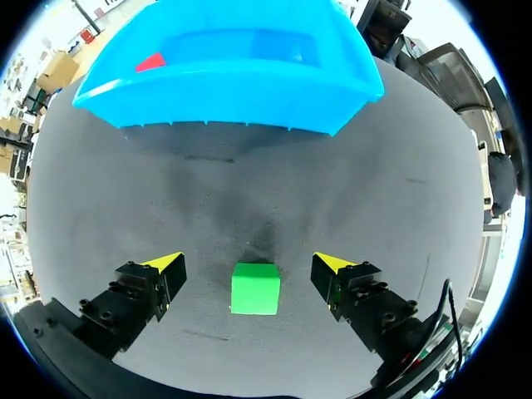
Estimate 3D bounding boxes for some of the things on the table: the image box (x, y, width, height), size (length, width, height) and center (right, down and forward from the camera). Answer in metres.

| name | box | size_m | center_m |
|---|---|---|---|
| green cube | [231, 263, 49, 52] | [0.031, 0.029, 0.028] | [-0.006, 0.059, 0.109] |

